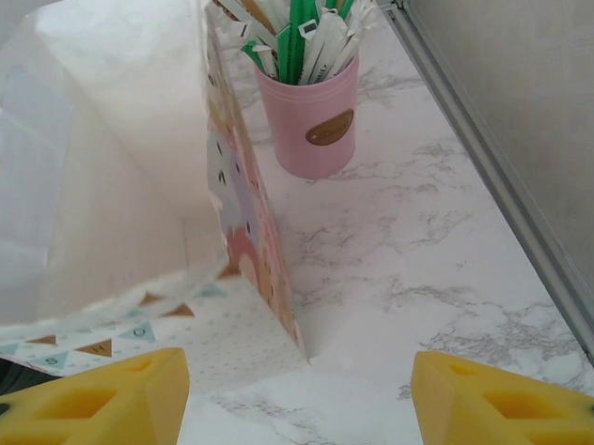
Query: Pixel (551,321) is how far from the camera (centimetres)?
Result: Roughly 36.9 cm.
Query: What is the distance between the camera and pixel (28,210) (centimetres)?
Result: It's roughly 19.5 cm from the lens.
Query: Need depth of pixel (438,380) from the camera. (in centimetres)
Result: It's roughly 7.7 cm from the lens.
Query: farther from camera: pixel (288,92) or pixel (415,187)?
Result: My answer is pixel (415,187).
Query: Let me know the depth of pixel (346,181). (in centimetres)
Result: Pixel (346,181) sits about 46.3 cm away.
